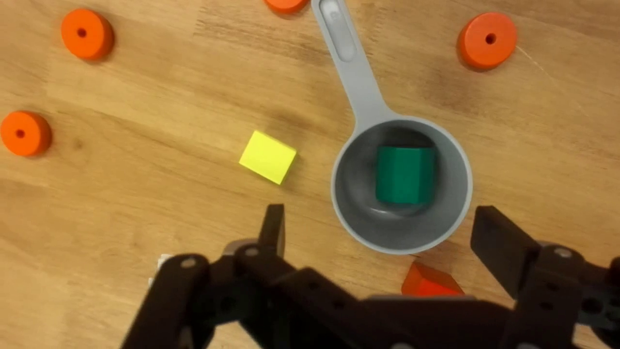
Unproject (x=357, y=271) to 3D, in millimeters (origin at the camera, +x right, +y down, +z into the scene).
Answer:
(37, 77, 289)

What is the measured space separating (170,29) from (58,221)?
0.621 feet

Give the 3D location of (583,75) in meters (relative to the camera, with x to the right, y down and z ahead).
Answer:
(0.194, -0.072, 0.253)

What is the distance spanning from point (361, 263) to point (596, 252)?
17.8 cm

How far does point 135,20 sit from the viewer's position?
0.899 ft

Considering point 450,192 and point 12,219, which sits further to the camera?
point 12,219

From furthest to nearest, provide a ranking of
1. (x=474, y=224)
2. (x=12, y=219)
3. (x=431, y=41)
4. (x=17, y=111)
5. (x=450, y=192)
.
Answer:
(x=12, y=219) > (x=17, y=111) > (x=431, y=41) > (x=450, y=192) > (x=474, y=224)

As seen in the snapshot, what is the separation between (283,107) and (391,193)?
0.105m

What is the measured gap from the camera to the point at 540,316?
0.261 feet

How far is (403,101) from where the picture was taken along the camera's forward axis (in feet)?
0.874

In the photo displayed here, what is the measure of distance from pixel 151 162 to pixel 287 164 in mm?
120

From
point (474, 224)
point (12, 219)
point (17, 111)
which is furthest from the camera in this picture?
point (12, 219)

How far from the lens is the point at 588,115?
257mm

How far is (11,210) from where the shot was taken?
0.307 metres

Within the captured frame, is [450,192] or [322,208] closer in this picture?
[450,192]

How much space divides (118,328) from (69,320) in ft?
0.149

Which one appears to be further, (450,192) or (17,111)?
(17,111)

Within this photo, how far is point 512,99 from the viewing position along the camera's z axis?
0.260 metres

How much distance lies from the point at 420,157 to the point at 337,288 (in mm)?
160

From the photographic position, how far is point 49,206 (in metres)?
0.304

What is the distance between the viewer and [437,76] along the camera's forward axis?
26.2 cm

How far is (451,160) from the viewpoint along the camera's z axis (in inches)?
8.92

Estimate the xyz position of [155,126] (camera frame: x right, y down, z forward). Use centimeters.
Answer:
(-12.5, -4.0, 28.5)
